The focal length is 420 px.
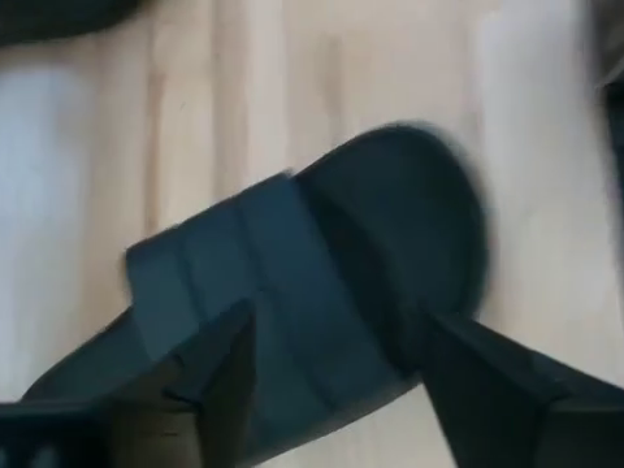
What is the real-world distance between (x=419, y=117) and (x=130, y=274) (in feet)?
0.473

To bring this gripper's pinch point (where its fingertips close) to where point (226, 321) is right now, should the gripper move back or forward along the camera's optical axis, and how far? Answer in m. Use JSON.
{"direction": "back", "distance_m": 0.022}

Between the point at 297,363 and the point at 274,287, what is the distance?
2.8 centimetres

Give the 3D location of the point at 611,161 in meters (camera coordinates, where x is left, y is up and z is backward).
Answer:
(-0.118, 0.028, -0.169)

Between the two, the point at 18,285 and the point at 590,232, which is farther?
the point at 18,285

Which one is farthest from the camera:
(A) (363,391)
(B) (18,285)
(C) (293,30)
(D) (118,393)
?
(B) (18,285)

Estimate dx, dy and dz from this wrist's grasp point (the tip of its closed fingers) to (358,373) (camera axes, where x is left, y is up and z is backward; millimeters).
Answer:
(-10, -29, -38)

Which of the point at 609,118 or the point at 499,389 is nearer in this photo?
the point at 499,389

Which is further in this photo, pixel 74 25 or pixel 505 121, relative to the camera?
pixel 74 25

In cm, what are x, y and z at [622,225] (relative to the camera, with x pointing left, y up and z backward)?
(-11.9, 0.3, -16.5)

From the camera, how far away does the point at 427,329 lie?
9.6cm

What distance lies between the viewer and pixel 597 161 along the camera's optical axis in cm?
17.0

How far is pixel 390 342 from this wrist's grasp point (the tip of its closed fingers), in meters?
0.048

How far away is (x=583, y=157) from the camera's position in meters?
0.172

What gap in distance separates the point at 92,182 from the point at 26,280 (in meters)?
0.079

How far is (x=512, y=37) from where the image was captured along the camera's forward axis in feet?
0.617

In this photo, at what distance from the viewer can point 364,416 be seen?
0.181 m

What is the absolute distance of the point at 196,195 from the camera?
0.231 metres

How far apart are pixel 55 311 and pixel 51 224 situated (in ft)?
0.185

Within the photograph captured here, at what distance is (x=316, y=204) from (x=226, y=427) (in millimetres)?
97

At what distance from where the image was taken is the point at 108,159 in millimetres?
256

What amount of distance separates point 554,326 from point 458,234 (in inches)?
2.20

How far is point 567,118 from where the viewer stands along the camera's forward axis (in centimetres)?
17.6

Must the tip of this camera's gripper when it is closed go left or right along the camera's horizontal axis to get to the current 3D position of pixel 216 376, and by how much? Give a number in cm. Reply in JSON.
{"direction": "left", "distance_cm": 2.1}

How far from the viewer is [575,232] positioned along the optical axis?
170 mm

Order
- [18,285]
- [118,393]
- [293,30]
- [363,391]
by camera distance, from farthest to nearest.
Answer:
[18,285]
[293,30]
[363,391]
[118,393]

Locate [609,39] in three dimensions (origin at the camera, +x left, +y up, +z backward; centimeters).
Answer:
(-11.0, 7.2, -16.0)
